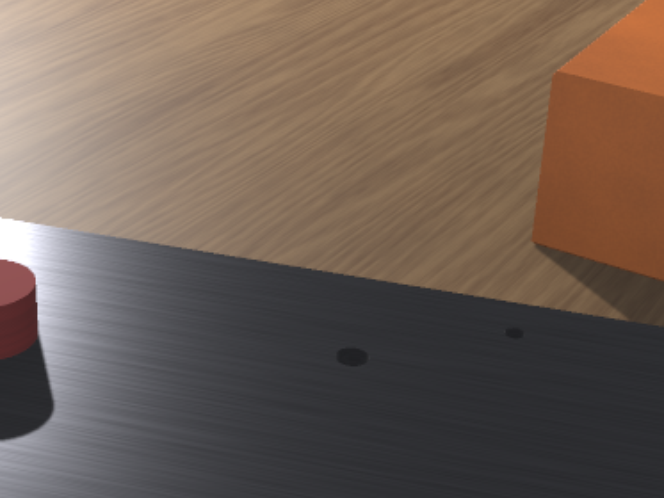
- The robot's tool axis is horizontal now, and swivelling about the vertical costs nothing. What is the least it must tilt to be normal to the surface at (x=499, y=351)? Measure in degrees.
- 90°.
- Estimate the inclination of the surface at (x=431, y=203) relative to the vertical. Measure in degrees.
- 90°.
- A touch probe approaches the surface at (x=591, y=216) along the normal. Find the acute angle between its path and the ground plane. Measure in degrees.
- 0°.
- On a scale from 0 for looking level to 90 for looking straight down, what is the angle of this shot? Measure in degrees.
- 28°.
